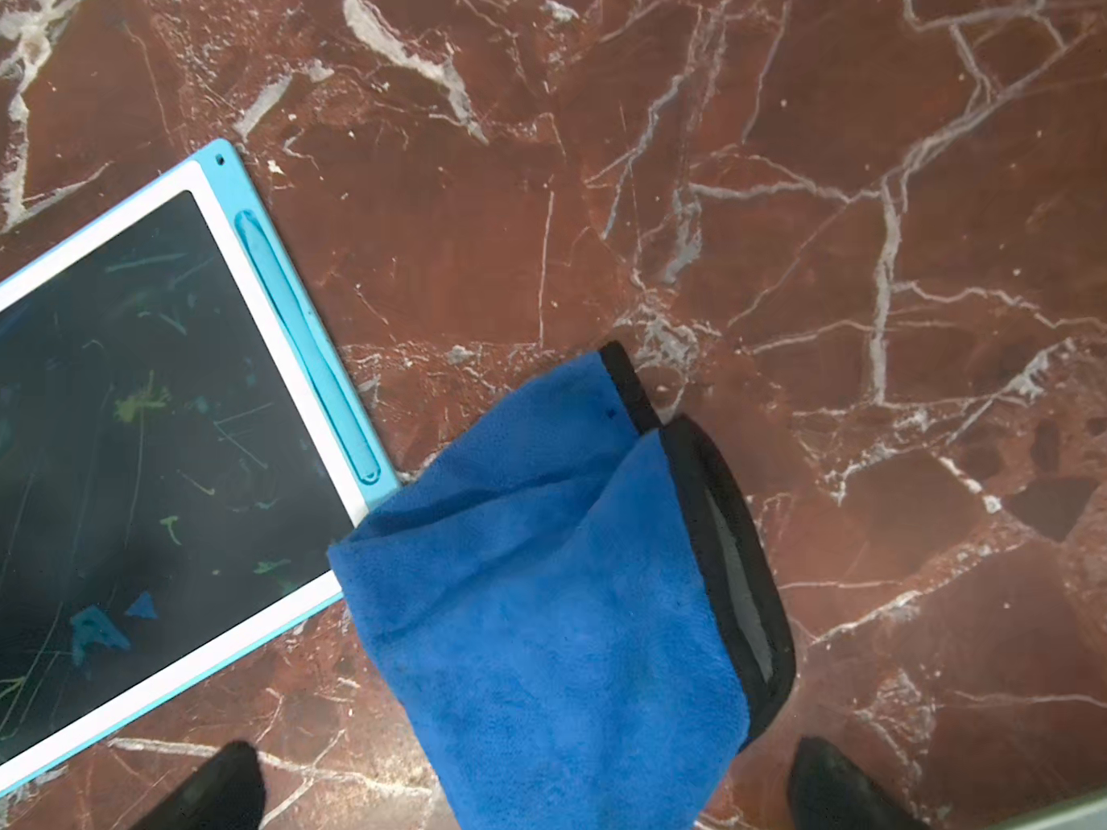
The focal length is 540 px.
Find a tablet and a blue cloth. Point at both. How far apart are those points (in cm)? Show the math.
Tablet: pixel (60, 508), depth ≈ 24.4 cm
Blue cloth: pixel (522, 578), depth ≈ 19.2 cm
Gap in the image plane ≈ 20.9 cm
Depth gap = 24.4 - 19.2 = 5.2 cm
Total distance = √(gap in the image plane² + depth gap²) = √(20.9² + 5.2²) = 21.5 cm
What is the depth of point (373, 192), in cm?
23.4
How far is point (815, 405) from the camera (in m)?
0.22
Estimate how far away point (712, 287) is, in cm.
22.1
